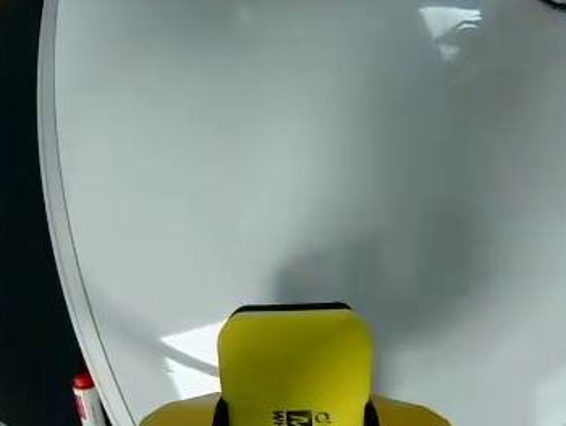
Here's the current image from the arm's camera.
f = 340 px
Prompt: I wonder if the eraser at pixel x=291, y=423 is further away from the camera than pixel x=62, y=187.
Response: Nope.

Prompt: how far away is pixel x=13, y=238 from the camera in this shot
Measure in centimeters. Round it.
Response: 18

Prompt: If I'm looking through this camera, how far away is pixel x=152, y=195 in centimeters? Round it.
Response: 17

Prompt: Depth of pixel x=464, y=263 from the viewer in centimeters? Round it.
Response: 16

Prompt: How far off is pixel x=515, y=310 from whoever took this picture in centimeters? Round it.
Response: 15

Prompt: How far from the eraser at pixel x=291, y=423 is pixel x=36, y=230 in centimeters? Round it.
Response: 19

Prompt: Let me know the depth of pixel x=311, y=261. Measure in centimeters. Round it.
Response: 16

